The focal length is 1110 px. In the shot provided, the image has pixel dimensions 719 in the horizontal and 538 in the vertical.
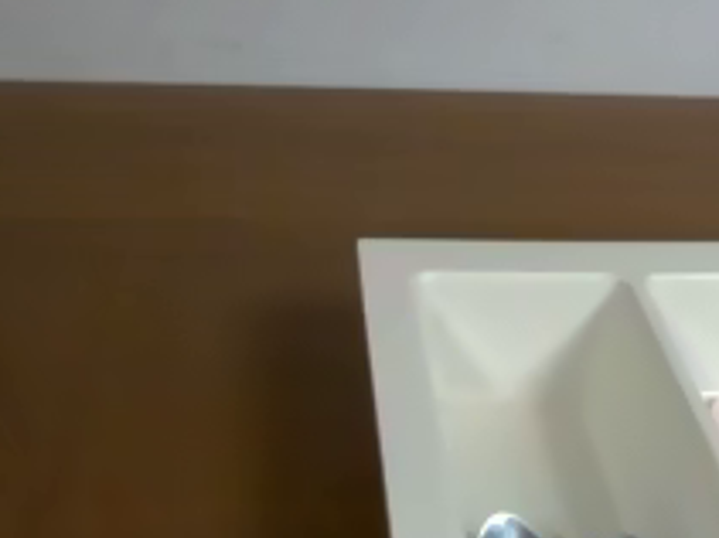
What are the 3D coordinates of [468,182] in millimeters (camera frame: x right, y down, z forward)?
(52, -42, 529)

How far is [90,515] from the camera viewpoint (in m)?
0.339

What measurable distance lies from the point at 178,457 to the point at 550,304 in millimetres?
134

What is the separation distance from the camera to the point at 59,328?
41.8cm

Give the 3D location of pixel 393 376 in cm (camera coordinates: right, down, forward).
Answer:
(1.0, 3.1, 32.5)

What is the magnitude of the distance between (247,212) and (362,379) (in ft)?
0.416

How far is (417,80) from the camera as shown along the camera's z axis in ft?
2.022

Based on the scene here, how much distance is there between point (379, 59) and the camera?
0.610 meters

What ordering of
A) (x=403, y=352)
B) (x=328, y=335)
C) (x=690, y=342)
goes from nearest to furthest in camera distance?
(x=403, y=352) → (x=690, y=342) → (x=328, y=335)

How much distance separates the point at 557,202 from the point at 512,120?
9.1 cm

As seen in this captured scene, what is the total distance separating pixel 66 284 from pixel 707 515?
26.0 cm

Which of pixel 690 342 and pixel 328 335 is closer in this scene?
pixel 690 342

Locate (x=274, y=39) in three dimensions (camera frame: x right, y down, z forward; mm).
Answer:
(-47, -126, 601)

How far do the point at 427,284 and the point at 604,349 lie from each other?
6.4 cm

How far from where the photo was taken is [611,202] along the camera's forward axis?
1.702 feet

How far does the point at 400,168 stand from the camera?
0.541 metres

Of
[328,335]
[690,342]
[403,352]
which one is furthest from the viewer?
[328,335]

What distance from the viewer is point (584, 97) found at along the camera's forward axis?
2.047 ft

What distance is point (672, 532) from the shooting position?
31.8 cm

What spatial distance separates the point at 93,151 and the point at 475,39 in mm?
216

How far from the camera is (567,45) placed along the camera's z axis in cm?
60.9
